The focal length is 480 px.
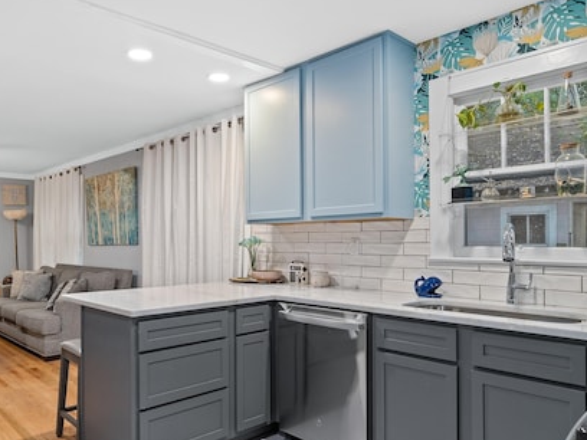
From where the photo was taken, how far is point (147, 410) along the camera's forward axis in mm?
2230

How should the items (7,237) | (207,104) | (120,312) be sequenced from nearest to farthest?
(120,312) → (207,104) → (7,237)

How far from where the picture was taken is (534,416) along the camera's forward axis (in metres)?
1.95

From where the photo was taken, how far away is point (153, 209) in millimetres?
4993

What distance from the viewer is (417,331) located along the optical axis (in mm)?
2285

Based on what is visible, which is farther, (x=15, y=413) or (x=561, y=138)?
(x=15, y=413)

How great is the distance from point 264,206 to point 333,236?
1.79ft

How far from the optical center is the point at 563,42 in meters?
2.51

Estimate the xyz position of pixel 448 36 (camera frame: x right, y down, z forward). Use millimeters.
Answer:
(894, -1071, 2937)

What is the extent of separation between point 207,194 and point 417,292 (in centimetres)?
217

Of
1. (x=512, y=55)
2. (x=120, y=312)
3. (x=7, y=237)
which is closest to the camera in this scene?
(x=120, y=312)

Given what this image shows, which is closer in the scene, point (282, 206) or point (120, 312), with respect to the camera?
point (120, 312)

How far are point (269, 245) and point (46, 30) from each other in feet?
6.97

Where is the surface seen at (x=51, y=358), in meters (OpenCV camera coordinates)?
(-2.50, 1.43, 4.63)

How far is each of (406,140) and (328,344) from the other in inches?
51.5

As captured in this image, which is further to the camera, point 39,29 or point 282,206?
point 282,206

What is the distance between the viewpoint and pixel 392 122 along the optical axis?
9.39 ft

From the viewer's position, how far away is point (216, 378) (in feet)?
8.32

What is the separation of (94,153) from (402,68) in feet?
14.8

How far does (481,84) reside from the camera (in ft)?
9.12

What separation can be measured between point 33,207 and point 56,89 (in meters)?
5.04

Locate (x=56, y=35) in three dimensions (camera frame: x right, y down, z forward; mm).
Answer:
(-1347, -1050, 2625)

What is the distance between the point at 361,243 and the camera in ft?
10.6
